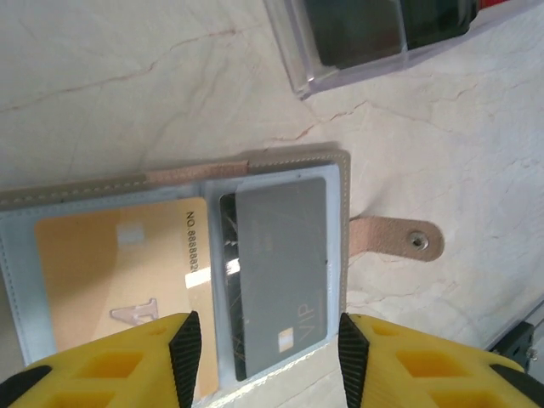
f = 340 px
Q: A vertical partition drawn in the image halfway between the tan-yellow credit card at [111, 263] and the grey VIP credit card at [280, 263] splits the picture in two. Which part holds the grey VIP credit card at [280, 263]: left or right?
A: Right.
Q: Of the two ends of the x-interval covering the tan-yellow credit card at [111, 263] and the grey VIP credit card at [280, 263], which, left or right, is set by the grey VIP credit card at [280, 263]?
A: Right.
